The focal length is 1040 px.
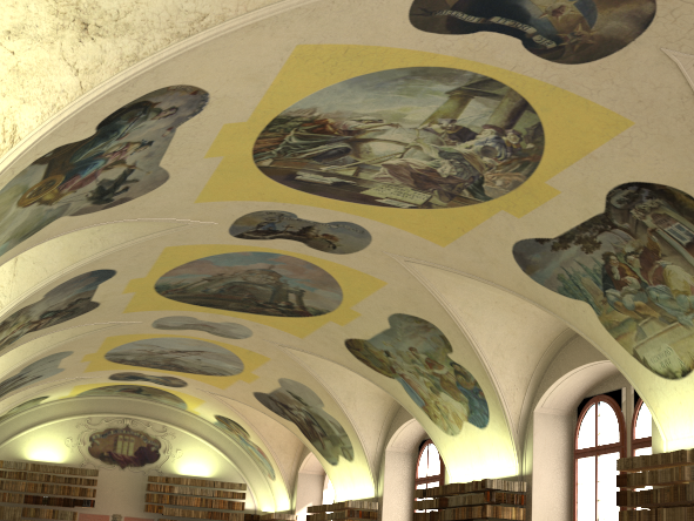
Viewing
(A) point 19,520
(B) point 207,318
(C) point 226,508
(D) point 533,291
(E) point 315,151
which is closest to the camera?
(E) point 315,151

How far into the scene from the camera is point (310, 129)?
13769 millimetres

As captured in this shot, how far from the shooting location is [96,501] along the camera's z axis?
1353 inches

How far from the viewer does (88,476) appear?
34500mm

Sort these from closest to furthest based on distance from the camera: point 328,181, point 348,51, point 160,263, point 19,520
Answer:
point 348,51, point 328,181, point 160,263, point 19,520

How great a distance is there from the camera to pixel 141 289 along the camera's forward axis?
21.1 m

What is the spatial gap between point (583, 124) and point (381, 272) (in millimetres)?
6955

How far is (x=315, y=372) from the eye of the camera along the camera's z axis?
1039 inches

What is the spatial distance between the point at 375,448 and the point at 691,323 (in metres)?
14.1

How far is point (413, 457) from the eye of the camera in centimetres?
2799

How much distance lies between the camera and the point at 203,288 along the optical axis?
71.1 ft

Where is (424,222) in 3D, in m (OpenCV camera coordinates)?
(1.24, -0.60, 16.72)

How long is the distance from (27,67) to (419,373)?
1394cm

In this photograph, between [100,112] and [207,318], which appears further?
[207,318]

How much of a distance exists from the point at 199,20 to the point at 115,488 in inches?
1071

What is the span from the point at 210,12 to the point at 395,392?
49.8 ft

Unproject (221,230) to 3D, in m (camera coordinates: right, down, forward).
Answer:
(-2.15, -0.51, 17.82)

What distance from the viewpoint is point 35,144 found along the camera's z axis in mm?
10486

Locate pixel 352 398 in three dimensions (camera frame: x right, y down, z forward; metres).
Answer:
(0.15, 3.61, 27.06)

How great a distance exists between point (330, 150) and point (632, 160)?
4037 millimetres

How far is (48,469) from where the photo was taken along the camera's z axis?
33.3 m

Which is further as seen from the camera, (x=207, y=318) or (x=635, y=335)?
(x=207, y=318)

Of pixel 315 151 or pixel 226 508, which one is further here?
pixel 226 508
